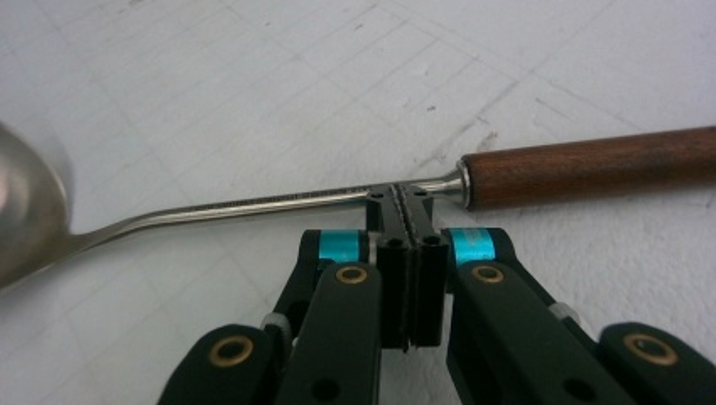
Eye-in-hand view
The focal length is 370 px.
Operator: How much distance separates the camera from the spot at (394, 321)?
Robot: It's about 7.7 cm away.
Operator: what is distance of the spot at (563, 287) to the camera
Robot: I'd estimate 9.8 cm.
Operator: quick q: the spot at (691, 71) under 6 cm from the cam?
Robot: No
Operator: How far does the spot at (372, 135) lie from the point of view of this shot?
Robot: Roughly 12.7 cm.
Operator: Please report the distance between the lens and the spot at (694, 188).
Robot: The spot at (694, 188) sits about 10.6 cm away.
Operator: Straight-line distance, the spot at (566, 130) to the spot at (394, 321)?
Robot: My estimate is 8.8 cm.
